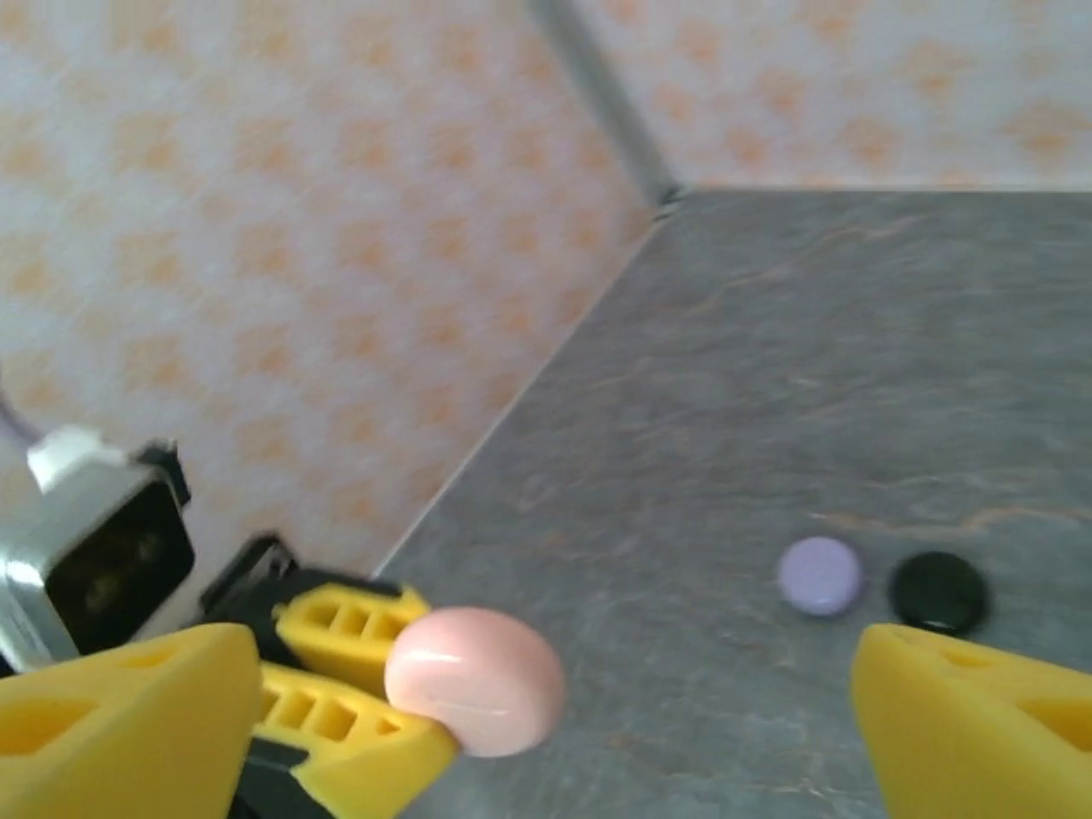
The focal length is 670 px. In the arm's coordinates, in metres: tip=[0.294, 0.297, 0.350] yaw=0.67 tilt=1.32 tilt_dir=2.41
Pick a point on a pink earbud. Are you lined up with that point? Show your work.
Pink earbud: pixel (471, 669)
Where the gripper would land if lowered straight down: below the image
Error right in the image: about -0.057 m
Error up in the image: about 0.031 m
Image right, in the arm's axes = (cos(yaw), sin(yaw)) = (cos(0.67), sin(0.67)) = (0.784, 0.621)
Image up, in the arm's axes = (-sin(yaw), cos(yaw)) = (-0.621, 0.784)
Move = error right * image right + error up * image up = -0.057 * (0.784, 0.621) + 0.031 * (-0.621, 0.784) = (-0.064, -0.011) m
Target = tip + move = (0.294, 0.297) + (-0.064, -0.011) = (0.230, 0.286) m
Distance to move = sqrt((-0.064)^2 + (-0.011)^2) = 0.065 m
Lined up (within 0.02 m)? 0.065 >= 0.02, so no
